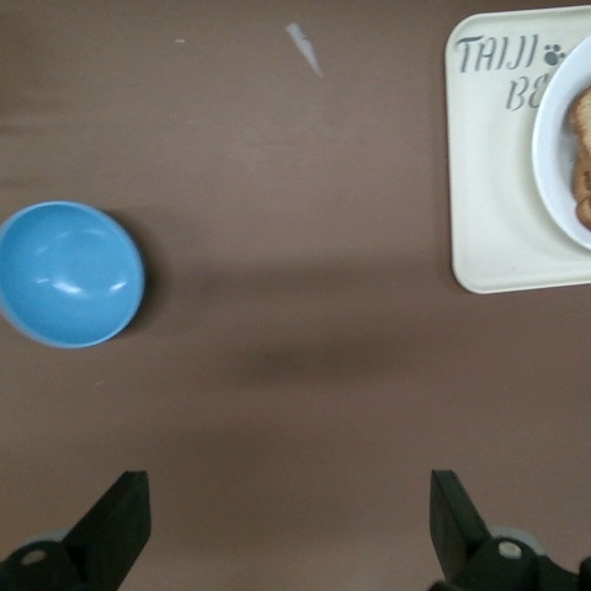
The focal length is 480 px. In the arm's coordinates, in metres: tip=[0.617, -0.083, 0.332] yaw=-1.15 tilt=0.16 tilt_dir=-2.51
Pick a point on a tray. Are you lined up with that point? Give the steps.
Tray: pixel (510, 246)
Going straight down, the gripper lands at: (300, 282)
Gap right in the picture: about 0.218 m
Gap up in the picture: about 0.033 m
Picture right, in the arm's axes = (cos(yaw), sin(yaw)) = (cos(-1.15), sin(-1.15)) = (0.408, -0.913)
Picture up, in the arm's axes = (-sin(yaw), cos(yaw)) = (0.913, 0.408)
Move = gap right * picture right + gap up * picture up = 0.218 * (0.408, -0.913) + 0.033 * (0.913, 0.408) = (0.119, -0.186) m
Target = tip + move = (0.617, -0.083) + (0.119, -0.186) = (0.736, -0.269) m
Length of the move = sqrt(0.119^2 + (-0.186)^2) = 0.221 m
Lined up (within 0.02 m)? 0.221 >= 0.02, so no
